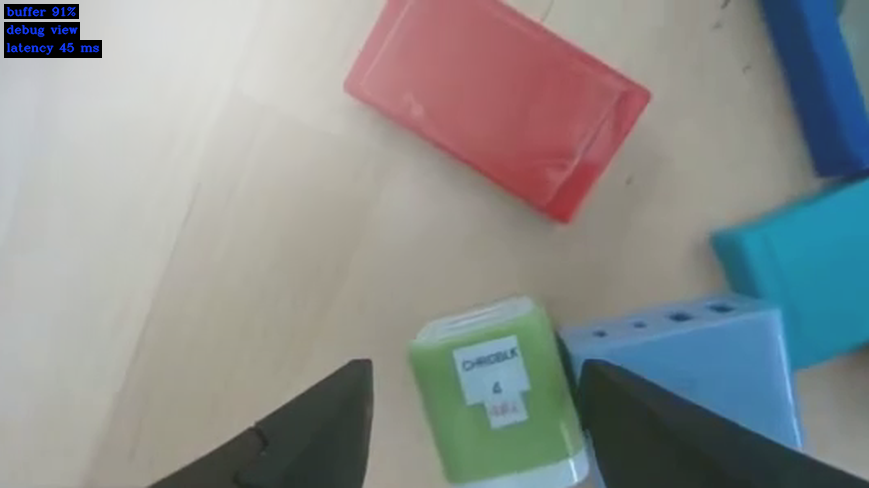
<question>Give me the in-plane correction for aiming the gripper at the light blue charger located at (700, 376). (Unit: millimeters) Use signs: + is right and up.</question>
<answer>(+44, +1)</answer>
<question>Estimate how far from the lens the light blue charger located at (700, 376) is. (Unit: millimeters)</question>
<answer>109</answer>
